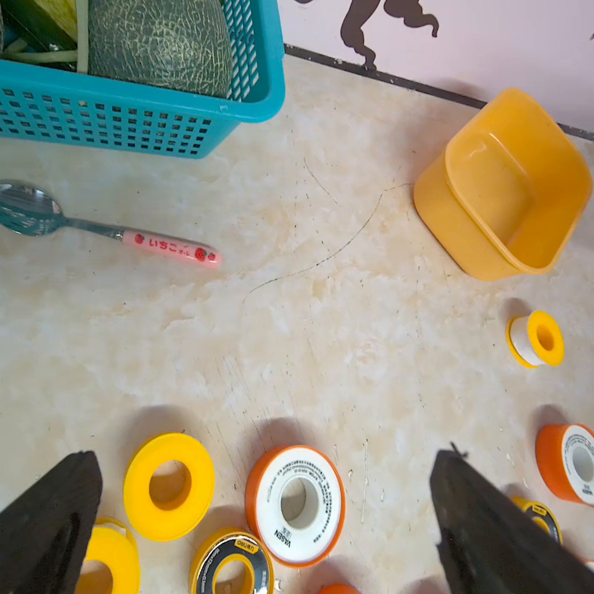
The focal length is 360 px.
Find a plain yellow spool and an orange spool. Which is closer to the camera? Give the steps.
Plain yellow spool: pixel (162, 520), depth ≈ 22.1 cm
Orange spool: pixel (574, 465), depth ≈ 35.8 cm
Depths: 22.1 < 35.8
Answer: plain yellow spool
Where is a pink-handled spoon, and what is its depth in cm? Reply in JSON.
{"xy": [24, 208], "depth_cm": 25.4}
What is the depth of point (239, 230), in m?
0.328
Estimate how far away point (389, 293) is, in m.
0.362
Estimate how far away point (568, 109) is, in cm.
61.7
